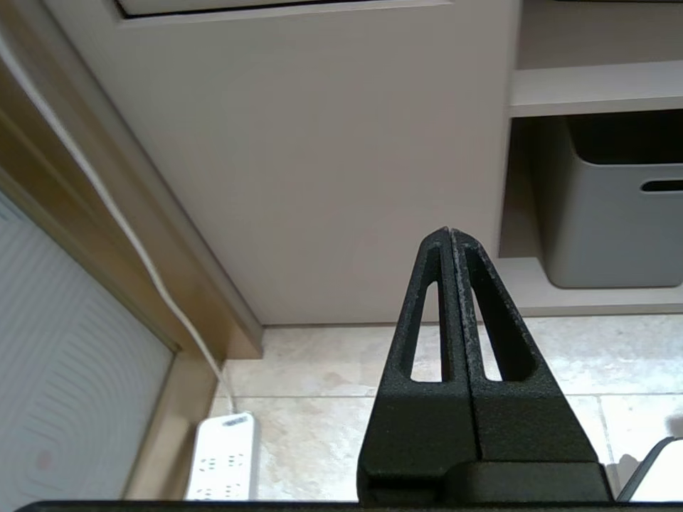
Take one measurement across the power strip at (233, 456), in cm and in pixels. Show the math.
Actual size ≈ 10.6 cm
Edges: (193, 455), (257, 457)
Size in pixels = √((257 - 193)² + (457 - 455)²) = 64 px
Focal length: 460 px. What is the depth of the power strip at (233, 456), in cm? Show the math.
Depth = focal length · actual size / size in pixels = 460 · 10.6 / 64 = 76.2 cm
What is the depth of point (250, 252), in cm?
69.2
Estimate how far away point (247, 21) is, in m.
0.416
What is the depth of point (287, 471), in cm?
73.5
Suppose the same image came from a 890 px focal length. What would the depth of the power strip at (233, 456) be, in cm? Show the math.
Depth = focal length · actual size / size in pixels = 890 · 10.6 / 64 = 147.4 cm
